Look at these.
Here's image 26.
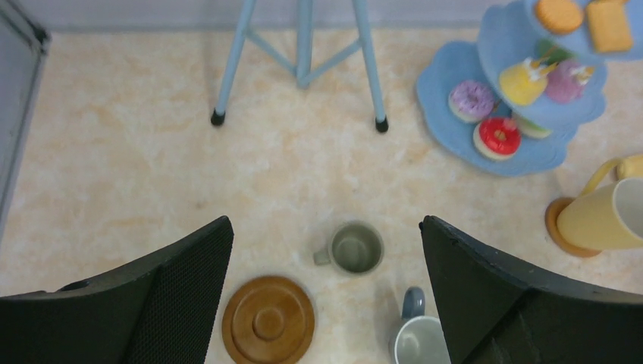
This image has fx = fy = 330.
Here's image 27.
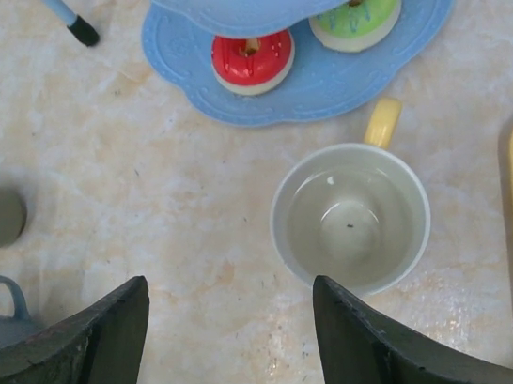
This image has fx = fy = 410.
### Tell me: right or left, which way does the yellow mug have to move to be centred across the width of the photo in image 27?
Left.

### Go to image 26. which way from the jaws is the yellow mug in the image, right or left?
Right.

